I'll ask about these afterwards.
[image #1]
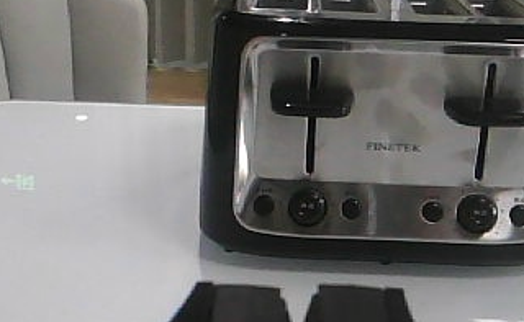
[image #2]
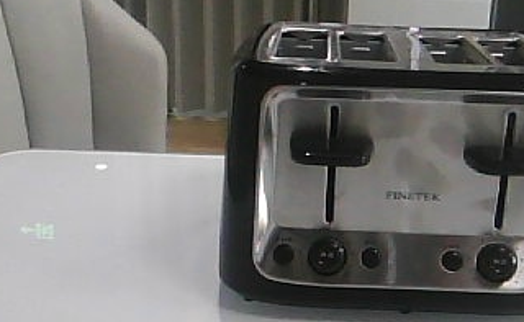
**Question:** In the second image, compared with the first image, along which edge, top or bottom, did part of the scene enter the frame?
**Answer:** top

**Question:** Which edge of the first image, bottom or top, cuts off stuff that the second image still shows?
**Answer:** top

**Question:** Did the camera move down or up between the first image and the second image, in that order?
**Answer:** up

